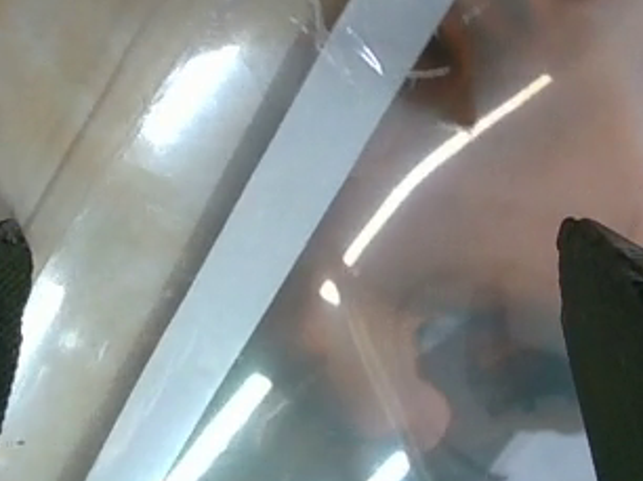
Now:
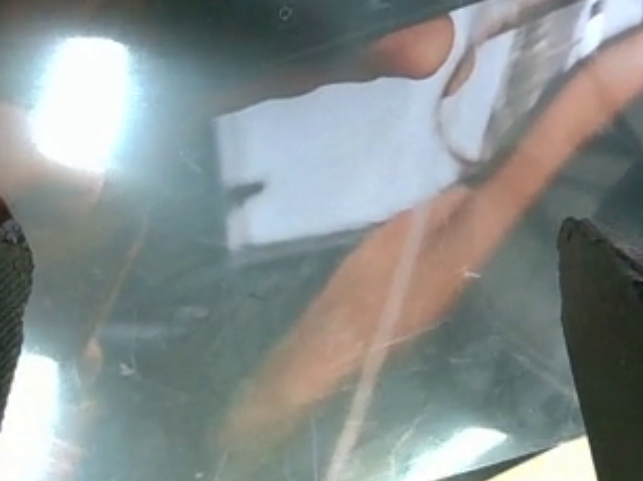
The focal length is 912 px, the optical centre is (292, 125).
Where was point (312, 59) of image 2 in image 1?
out of view
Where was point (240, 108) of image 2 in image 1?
out of view
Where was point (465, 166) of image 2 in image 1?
out of view
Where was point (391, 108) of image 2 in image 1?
out of view
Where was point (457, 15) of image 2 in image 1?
out of view
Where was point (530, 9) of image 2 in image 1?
out of view
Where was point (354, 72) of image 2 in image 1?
out of view
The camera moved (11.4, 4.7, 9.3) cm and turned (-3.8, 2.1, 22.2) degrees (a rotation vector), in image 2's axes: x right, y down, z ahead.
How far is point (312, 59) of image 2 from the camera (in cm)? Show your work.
Same point in image 1: out of view, so can't triangulate
Estimated depth ≈ 16.7 cm
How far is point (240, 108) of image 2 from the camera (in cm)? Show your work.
Same point in image 1: out of view, so can't triangulate
Estimated depth ≈ 16.4 cm
